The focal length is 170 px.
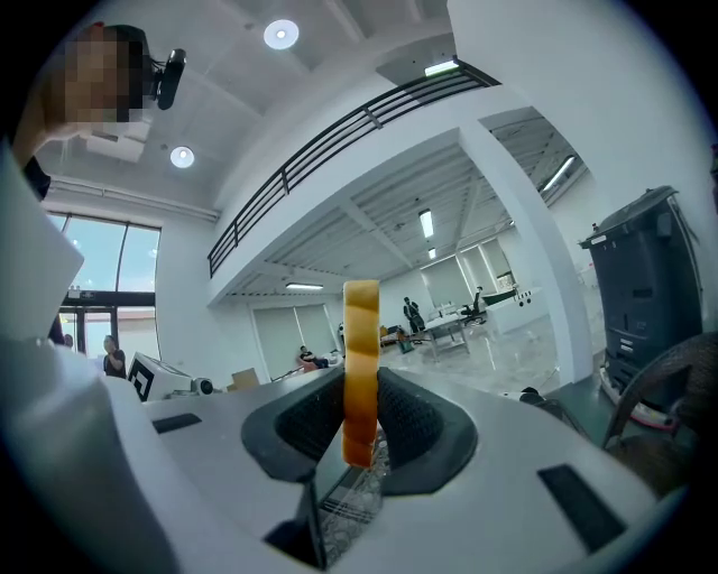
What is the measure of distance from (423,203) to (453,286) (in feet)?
13.03

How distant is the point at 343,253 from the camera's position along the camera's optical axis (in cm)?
371.9

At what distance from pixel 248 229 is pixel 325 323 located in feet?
16.07

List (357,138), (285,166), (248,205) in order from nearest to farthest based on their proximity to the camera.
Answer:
(357,138)
(285,166)
(248,205)

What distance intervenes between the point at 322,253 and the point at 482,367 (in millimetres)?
3532

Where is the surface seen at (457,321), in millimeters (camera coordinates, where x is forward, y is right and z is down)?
(3175, 1966, 720)

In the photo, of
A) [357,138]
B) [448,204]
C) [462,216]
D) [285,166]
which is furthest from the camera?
[462,216]

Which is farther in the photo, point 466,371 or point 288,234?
point 466,371

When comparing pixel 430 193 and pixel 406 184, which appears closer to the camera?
pixel 406 184

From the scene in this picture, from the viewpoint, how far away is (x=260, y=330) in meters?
4.21

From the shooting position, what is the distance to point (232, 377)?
2908 mm

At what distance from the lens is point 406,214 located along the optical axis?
114.86 inches

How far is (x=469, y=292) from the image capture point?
17.771 feet

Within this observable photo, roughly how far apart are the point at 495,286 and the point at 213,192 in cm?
909.7

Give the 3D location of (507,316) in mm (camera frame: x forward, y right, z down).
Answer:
(2990, 3178, 666)

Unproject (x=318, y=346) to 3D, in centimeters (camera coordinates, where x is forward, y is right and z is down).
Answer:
(586.1, -155.1, 220.8)

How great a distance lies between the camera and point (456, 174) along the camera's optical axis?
2116 millimetres

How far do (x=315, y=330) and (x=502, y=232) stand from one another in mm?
7774

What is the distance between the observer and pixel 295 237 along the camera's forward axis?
8.363ft

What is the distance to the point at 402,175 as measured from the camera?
6.368 ft

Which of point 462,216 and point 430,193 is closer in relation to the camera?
point 430,193

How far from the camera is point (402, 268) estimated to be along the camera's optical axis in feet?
19.46

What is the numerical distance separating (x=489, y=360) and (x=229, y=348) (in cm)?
524.7
